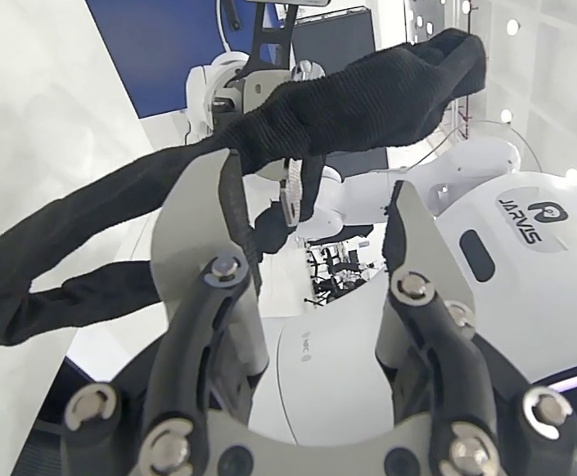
nearer to lens (the spot at (556, 6) / the key at (289, 188)) = The key at (289, 188).
which nearer the spot at (506, 88) or the spot at (560, 80) = The spot at (560, 80).
farther of the spot at (81, 99) and the spot at (414, 6) = The spot at (414, 6).
depth to the spot at (268, 406) = 0.5m.
the spot at (419, 16) camera distance = 5.7m.
